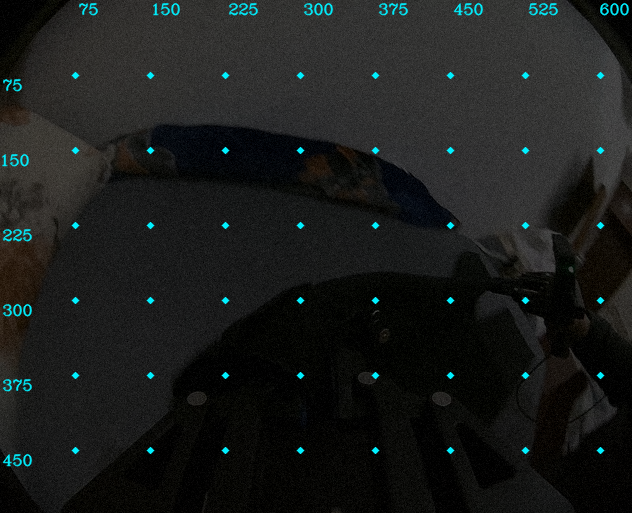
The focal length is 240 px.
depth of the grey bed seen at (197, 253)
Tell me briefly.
Somewhere near 304 millimetres.
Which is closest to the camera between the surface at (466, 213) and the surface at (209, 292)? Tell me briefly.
Looks like the surface at (209, 292).
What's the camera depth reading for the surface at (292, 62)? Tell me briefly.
369 millimetres or so.
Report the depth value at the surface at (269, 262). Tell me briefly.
It's about 346 millimetres away.
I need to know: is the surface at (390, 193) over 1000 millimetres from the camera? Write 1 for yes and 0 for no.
0
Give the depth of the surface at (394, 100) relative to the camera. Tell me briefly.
I'd estimate 476 millimetres.
